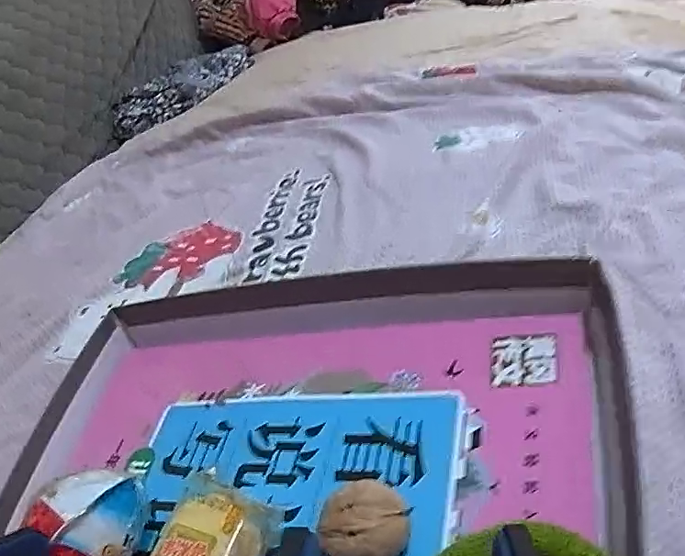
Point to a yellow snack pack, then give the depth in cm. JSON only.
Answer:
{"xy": [210, 546], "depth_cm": 18.7}

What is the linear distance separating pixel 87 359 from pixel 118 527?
5.80 inches

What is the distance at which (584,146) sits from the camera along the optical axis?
40.7cm

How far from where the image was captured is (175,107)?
1090mm

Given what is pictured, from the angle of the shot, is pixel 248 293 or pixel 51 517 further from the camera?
pixel 248 293

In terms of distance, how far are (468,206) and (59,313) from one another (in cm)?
34.5

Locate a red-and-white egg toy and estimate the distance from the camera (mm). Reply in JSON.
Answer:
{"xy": [86, 537], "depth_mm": 194}

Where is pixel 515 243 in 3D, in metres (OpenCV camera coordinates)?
(0.103, -0.023, 0.329)

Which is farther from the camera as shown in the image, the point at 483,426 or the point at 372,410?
the point at 372,410

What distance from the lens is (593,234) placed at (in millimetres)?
311

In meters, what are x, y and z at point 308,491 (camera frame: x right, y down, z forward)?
(-0.015, 0.089, 0.226)

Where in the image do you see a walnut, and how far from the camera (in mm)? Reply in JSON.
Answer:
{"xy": [366, 523], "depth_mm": 179}

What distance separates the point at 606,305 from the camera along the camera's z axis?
23.2 cm

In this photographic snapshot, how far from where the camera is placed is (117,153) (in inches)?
34.42

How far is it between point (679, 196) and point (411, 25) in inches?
40.23

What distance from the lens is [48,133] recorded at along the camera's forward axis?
967 millimetres

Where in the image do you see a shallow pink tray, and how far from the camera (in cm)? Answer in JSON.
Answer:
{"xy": [362, 284], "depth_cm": 29.9}

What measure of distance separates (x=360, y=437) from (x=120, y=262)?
327 millimetres

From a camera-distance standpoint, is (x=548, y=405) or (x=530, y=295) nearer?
(x=548, y=405)

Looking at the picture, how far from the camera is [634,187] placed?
13.37 inches

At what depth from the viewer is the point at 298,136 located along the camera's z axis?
60.5 centimetres
